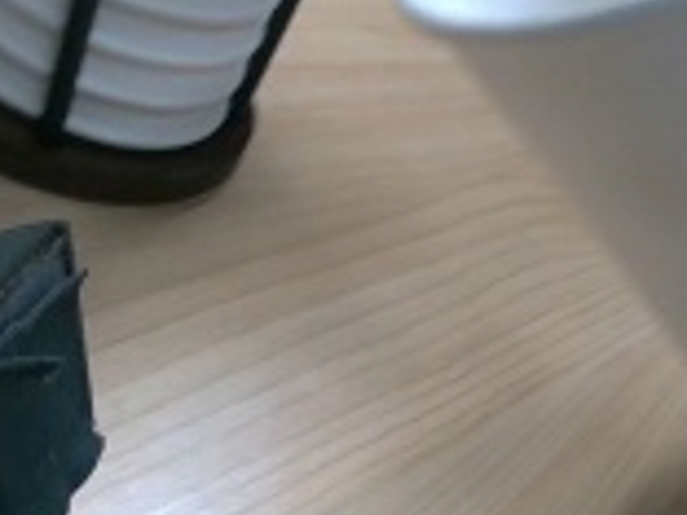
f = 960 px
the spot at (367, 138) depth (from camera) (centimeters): 36.0
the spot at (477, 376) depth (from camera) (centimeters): 28.7
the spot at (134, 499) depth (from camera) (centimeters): 20.5
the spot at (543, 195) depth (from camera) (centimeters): 39.0
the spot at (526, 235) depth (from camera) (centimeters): 36.0
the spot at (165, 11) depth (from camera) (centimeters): 24.3
